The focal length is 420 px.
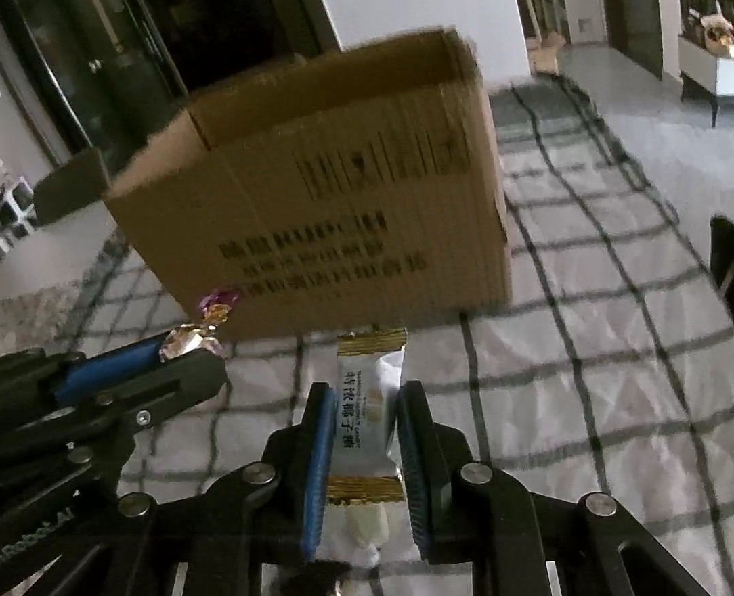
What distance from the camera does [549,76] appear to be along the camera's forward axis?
18.45 inches

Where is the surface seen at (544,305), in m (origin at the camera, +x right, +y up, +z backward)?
(0.114, -0.005, -0.251)

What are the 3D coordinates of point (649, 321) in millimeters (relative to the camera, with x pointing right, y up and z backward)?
(173, -16, -214)

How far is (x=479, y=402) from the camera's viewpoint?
22.2 cm

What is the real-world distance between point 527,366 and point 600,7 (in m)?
3.498

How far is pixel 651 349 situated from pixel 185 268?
0.293 m

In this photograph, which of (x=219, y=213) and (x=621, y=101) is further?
(x=621, y=101)

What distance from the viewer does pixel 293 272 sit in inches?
9.84

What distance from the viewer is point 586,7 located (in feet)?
7.569

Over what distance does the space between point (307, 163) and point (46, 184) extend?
105.8 centimetres

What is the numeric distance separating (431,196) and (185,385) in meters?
0.142

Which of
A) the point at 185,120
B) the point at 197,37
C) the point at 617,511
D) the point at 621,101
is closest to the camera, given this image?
the point at 617,511

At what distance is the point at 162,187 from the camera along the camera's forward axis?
207mm

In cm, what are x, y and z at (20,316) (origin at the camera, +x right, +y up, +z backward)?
(-59.3, -4.0, -53.4)

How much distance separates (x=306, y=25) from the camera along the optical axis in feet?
3.979

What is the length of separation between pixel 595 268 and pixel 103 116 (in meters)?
2.045

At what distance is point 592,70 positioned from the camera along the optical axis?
215.6 cm

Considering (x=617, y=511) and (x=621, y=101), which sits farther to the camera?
(x=621, y=101)

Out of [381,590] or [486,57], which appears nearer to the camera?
[381,590]

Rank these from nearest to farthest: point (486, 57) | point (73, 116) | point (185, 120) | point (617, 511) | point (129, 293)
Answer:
point (617, 511) < point (185, 120) < point (129, 293) < point (486, 57) < point (73, 116)

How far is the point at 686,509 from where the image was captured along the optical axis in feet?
0.449

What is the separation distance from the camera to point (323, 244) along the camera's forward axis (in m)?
0.231

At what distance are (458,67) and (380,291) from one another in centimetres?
16.1
